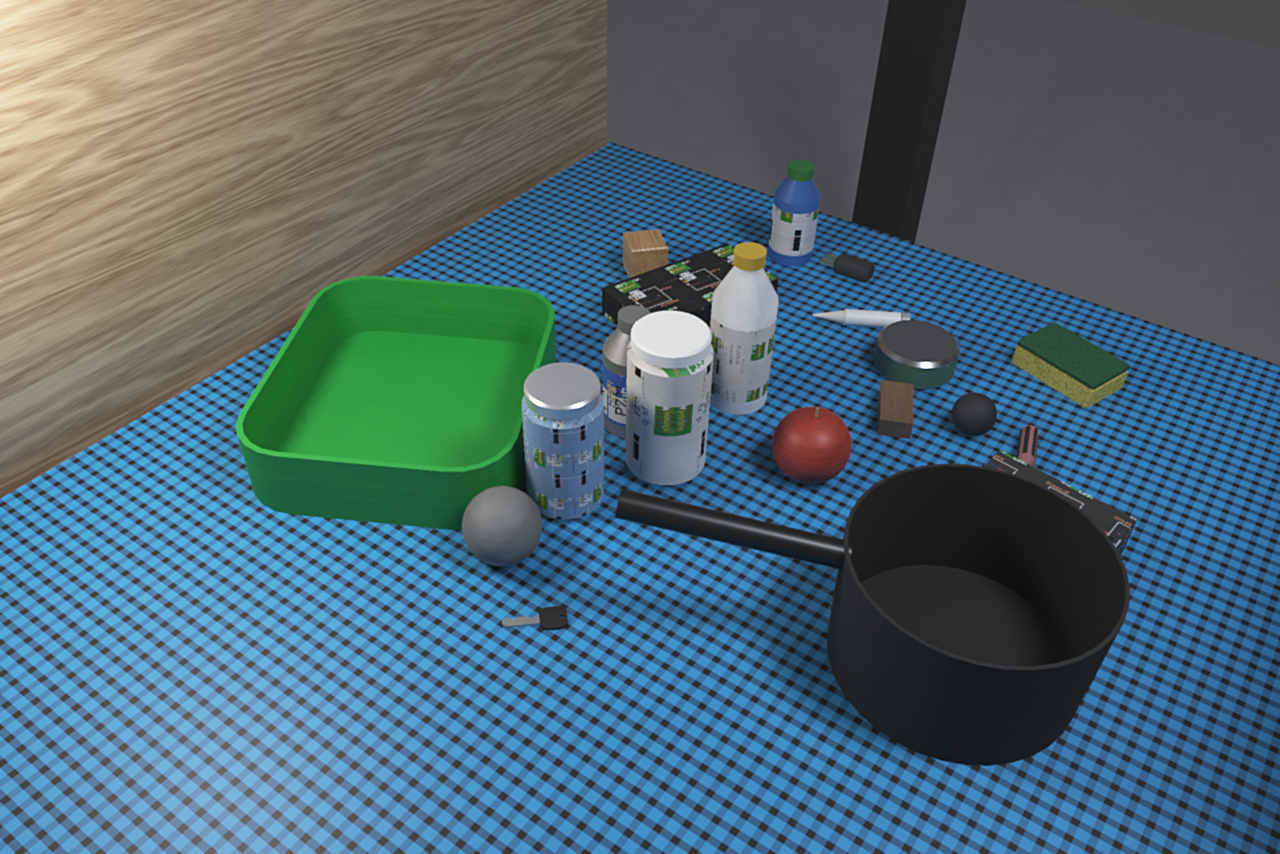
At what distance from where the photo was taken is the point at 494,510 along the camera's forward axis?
0.862m

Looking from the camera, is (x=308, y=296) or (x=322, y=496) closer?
(x=322, y=496)

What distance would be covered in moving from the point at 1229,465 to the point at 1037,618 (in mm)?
312

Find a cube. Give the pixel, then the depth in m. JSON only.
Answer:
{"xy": [643, 251], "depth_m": 1.223}

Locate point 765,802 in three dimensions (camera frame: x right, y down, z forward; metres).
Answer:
(0.087, 0.261, 0.739)

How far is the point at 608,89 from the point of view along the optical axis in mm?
4018

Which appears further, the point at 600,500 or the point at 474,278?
the point at 474,278

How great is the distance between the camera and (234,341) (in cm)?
112.6

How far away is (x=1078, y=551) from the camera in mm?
814

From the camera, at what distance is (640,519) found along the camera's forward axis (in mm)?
763

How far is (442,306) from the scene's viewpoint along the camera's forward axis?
3.699ft

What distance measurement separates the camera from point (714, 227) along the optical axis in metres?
1.352

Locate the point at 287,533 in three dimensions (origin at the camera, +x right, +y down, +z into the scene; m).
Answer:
(-0.307, 0.093, 0.926)

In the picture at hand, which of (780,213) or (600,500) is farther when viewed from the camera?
(780,213)

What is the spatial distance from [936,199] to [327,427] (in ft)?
9.111

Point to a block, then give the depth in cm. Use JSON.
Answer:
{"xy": [895, 409], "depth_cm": 104.5}

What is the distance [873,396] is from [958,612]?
289 millimetres

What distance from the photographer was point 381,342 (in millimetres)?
1141

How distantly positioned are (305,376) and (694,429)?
40.8 centimetres
